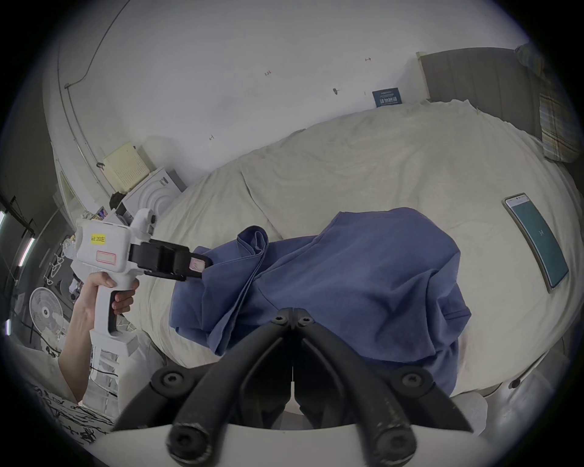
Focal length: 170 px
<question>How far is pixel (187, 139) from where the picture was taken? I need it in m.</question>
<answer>1.184 m</answer>
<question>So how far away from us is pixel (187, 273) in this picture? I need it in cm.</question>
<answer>20.7 cm</answer>
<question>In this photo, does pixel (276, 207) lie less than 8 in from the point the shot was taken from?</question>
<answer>No</answer>
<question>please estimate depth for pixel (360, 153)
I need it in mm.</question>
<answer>380 mm</answer>
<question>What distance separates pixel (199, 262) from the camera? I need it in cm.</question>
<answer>22.4 cm</answer>
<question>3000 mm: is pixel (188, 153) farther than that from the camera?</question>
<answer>No</answer>
